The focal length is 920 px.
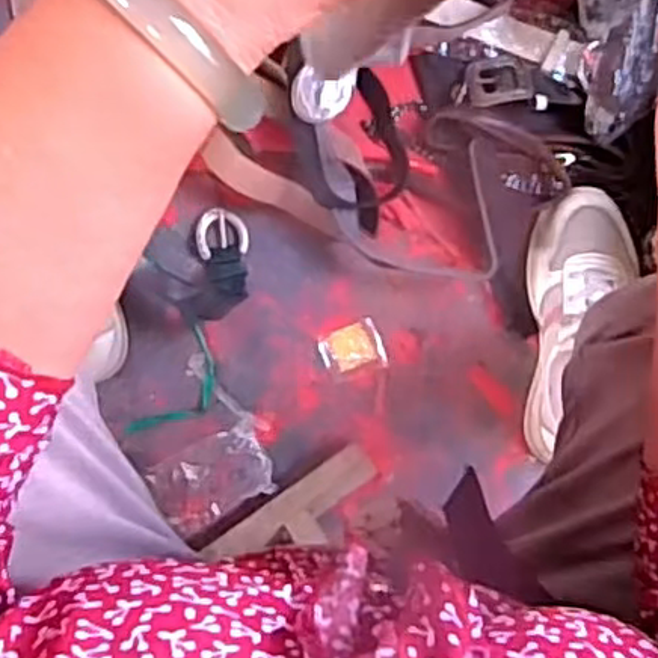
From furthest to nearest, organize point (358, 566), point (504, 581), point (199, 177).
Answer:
1. point (199, 177)
2. point (504, 581)
3. point (358, 566)

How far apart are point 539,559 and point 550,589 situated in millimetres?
15

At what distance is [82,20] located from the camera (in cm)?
25.2

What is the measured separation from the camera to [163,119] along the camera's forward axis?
26.4 centimetres

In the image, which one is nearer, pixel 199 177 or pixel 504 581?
pixel 504 581

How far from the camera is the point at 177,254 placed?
815 mm

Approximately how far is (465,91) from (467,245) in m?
0.133

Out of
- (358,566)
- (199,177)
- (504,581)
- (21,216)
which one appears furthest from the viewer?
(199,177)

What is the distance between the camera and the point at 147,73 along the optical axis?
257 mm

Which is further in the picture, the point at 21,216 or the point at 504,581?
the point at 504,581

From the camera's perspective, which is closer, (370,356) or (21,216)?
(21,216)

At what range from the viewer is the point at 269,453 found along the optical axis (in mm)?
824

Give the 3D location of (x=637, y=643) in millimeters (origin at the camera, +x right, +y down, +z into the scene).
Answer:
(106, 109, 312)

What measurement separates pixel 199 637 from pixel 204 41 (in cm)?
18.3

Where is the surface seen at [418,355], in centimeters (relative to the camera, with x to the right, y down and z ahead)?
(8.2, 2.4, 84.0)

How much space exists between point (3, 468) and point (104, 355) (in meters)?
0.494

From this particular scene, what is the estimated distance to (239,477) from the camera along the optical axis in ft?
2.685

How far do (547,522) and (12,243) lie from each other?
290 mm

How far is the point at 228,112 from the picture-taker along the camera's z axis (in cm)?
27.8

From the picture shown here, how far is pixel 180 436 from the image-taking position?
32.20 inches

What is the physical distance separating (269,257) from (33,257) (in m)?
0.555

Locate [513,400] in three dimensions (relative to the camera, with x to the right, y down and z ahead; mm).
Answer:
(167, 65, 827)

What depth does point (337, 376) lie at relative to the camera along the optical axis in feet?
2.739
